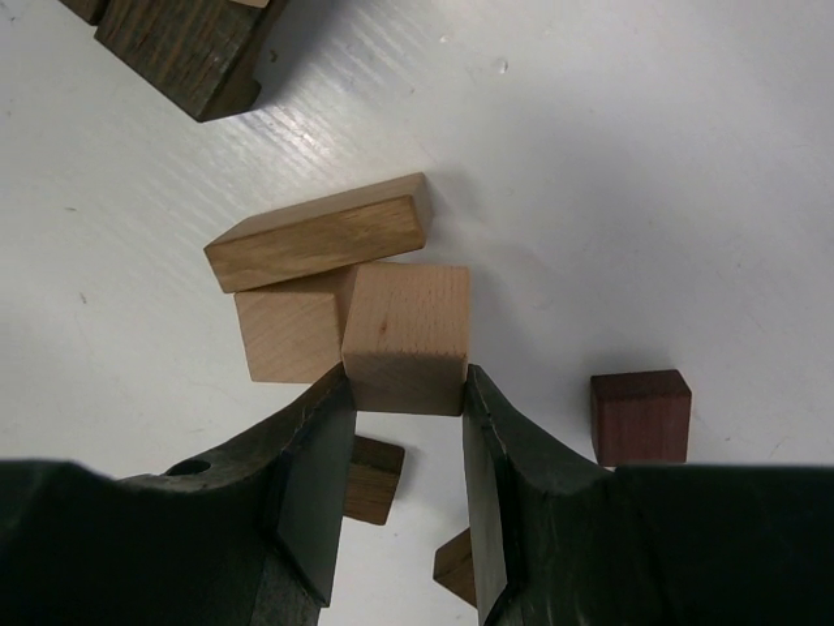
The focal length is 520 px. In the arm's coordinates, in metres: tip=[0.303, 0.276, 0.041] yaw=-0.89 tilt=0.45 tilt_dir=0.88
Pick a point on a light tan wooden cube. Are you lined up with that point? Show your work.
Light tan wooden cube: pixel (293, 320)
Spot straight below the gripper: (409, 374)
Gap right in the image ≈ -0.032 m
Gap up in the image ≈ 0.017 m
Image right, in the arm's axes = (cos(yaw), sin(yaw)) = (cos(-0.89), sin(-0.89)) = (0.629, -0.777)
Image up, in the arm's axes = (-sin(yaw), cos(yaw)) = (0.777, 0.629)
Move = gap right * image right + gap up * image up = -0.032 * (0.629, -0.777) + 0.017 * (0.777, 0.629) = (-0.007, 0.036) m
Goal = tip + move = (0.303, 0.276) + (-0.007, 0.036) = (0.296, 0.312) m
Distance to move = sqrt((-0.007)^2 + 0.036^2) = 0.037 m
Lined up (within 0.02 m)? 0.037 >= 0.02, so no
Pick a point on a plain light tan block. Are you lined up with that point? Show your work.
Plain light tan block: pixel (407, 333)
Spot straight below the gripper: (409, 374)
Gap right in the image ≈ 0.002 m
Gap up in the image ≈ 0.022 m
Image right, in the arm's axes = (cos(yaw), sin(yaw)) = (cos(-0.89), sin(-0.89)) = (0.629, -0.777)
Image up, in the arm's axes = (-sin(yaw), cos(yaw)) = (0.777, 0.629)
Move = gap right * image right + gap up * image up = 0.002 * (0.629, -0.777) + 0.022 * (0.777, 0.629) = (0.018, 0.012) m
Goal = tip + move = (0.303, 0.276) + (0.018, 0.012) = (0.321, 0.288) m
Distance to move = sqrt(0.018^2 + 0.012^2) = 0.022 m
Lined up (within 0.02 m)? 0.022 >= 0.02, so no
